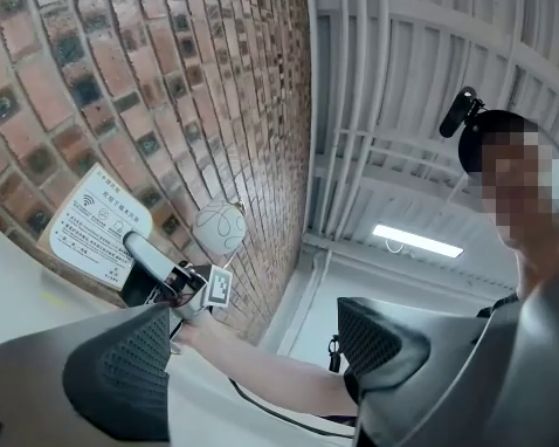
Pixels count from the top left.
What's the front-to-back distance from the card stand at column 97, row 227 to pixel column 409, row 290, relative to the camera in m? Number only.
2.6
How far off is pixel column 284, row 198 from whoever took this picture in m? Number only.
1.3
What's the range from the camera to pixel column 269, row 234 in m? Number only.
1.2
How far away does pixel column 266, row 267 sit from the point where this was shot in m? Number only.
1.4
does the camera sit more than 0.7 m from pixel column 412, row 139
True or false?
true
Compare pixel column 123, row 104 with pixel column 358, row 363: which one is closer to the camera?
pixel column 358, row 363
